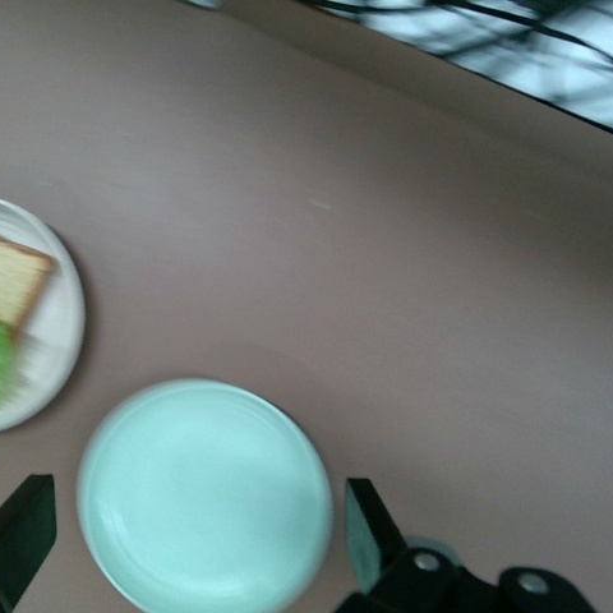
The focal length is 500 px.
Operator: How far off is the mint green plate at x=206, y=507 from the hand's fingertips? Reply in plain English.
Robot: Distance from the fingertips to the mint green plate: 270 millimeters.
